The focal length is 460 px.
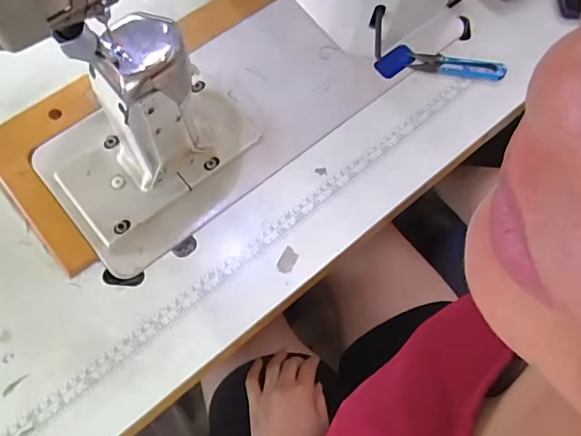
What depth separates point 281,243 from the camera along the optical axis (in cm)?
48.3

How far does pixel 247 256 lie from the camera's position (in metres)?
0.476

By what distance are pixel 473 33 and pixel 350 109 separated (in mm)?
200

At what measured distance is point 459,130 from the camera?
0.540 m

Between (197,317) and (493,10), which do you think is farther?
(493,10)

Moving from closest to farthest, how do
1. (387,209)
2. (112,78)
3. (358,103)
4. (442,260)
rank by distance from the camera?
1. (112,78)
2. (387,209)
3. (358,103)
4. (442,260)

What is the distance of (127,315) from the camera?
0.455 meters

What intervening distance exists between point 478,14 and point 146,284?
544mm

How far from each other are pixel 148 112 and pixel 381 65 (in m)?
0.287

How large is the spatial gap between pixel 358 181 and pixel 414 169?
0.067 m

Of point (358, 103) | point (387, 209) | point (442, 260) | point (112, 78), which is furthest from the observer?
point (442, 260)

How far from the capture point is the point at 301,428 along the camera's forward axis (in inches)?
19.59

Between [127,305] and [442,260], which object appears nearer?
[127,305]

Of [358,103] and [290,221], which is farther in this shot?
[358,103]

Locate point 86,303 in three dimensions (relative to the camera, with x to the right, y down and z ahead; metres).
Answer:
(-0.203, 0.086, 0.461)

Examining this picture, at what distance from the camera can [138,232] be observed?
48.2cm

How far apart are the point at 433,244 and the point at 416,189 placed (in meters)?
0.564

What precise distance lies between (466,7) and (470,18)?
1.9 cm

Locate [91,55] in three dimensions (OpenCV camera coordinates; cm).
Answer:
(-18.3, -14.9, 42.6)

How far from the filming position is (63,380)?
43.1 centimetres

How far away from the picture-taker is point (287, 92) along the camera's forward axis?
0.536 metres

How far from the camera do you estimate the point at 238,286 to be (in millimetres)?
465

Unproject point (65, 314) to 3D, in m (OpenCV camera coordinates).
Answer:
(-0.222, 0.095, 0.457)
